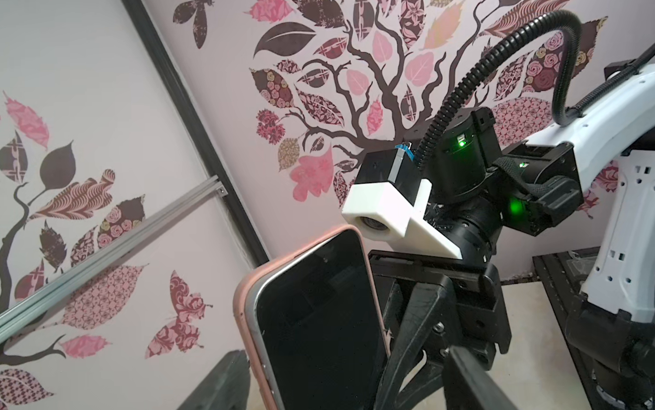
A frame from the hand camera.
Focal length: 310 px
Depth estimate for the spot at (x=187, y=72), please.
Approximately 82.2 cm.

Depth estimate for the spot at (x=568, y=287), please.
Approximately 61.5 cm.

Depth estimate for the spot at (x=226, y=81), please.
Approximately 79.4 cm.

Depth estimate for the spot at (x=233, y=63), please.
Approximately 76.9 cm.

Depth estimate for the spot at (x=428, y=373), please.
Approximately 20.6 cm.

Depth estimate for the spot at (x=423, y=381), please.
Approximately 19.9 cm.

